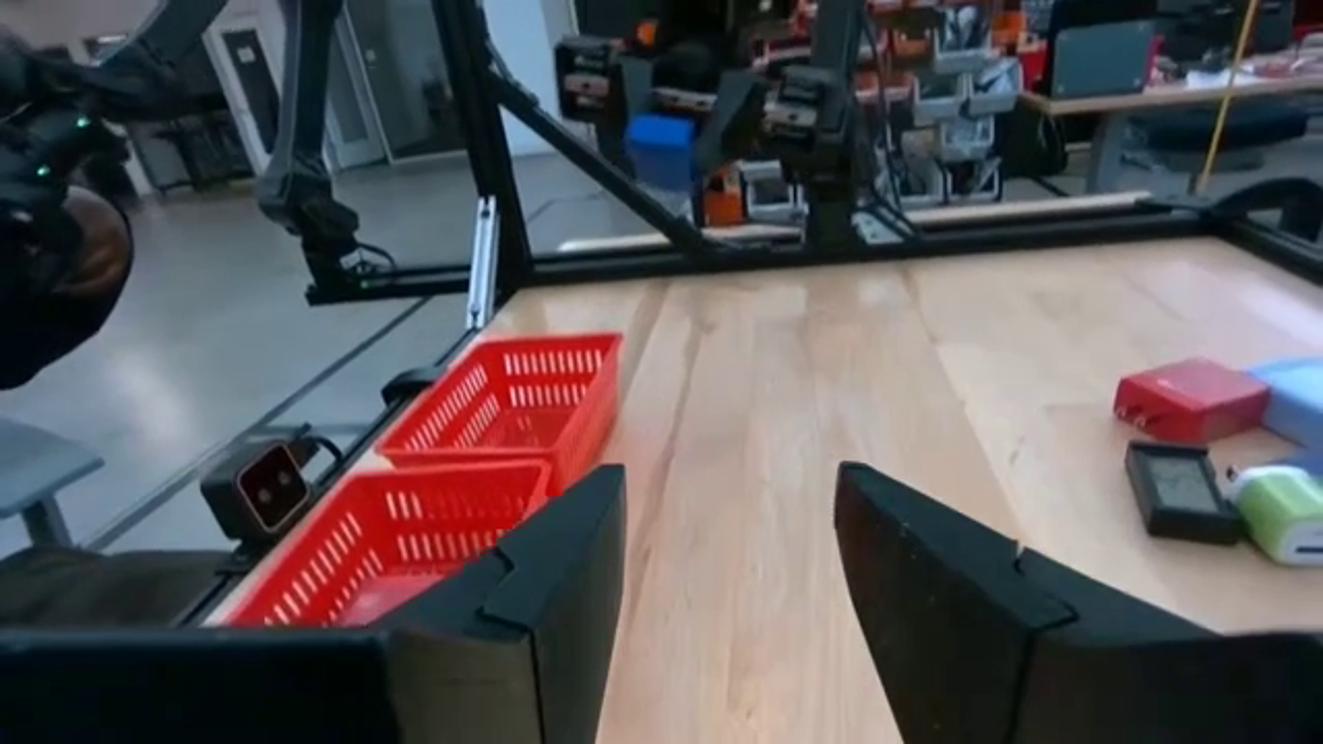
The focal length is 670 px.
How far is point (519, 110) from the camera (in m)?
0.684
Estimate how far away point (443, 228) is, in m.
3.585
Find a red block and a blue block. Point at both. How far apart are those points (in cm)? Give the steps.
Red block: at (1191, 401), depth ~ 36.1 cm
Blue block: at (658, 135), depth ~ 39.1 cm
Difference in the image plane ~ 32.8 cm
Depth difference = 39.1 - 36.1 = 3.0 cm
Total distance = sqrt(difference in the image plane**2 + depth difference**2) = sqrt(32.8**2 + 3.0**2) = 32.9 cm
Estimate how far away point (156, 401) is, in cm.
262.7
